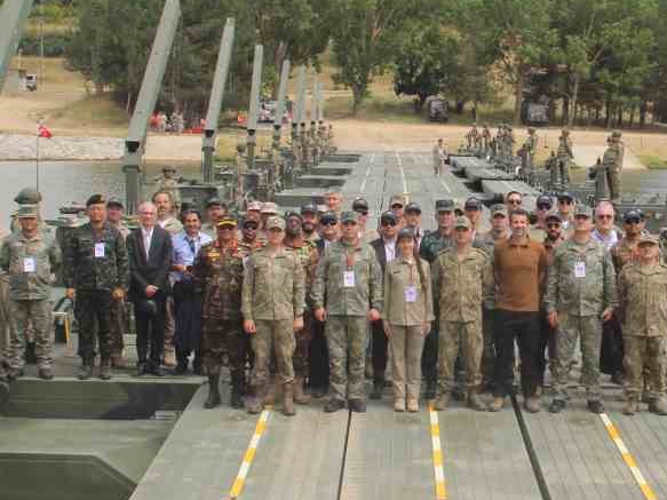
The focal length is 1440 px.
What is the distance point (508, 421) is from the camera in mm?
10467

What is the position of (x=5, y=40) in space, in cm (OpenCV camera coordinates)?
(-303, -194, 1357)

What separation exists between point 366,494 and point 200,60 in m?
53.8

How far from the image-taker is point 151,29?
61.7 meters

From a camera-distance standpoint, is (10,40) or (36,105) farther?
(36,105)

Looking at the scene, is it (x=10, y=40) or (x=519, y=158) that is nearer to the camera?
(x=10, y=40)

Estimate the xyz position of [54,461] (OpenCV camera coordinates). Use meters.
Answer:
(-2.01, 1.53, 10.65)

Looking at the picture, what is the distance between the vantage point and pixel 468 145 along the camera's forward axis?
44311 millimetres

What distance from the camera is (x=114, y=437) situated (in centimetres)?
1110

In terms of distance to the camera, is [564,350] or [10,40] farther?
[10,40]

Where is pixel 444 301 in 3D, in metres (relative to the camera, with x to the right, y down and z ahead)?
(0.82, 0.38, 10.59)

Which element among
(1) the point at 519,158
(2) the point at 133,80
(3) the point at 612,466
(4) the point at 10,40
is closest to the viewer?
(3) the point at 612,466

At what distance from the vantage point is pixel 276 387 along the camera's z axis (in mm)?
10743

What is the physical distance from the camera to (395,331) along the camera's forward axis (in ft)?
34.9

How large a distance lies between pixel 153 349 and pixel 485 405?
9.10ft

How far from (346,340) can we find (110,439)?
6.39ft

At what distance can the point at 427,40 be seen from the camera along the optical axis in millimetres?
70006

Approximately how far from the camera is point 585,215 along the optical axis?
1105 cm

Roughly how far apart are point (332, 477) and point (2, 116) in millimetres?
58797

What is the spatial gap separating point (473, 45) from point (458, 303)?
60056 millimetres

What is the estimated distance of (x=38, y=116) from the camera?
2545 inches

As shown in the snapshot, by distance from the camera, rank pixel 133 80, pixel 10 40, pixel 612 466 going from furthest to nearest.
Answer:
pixel 133 80 → pixel 10 40 → pixel 612 466

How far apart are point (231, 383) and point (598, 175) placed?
8895mm
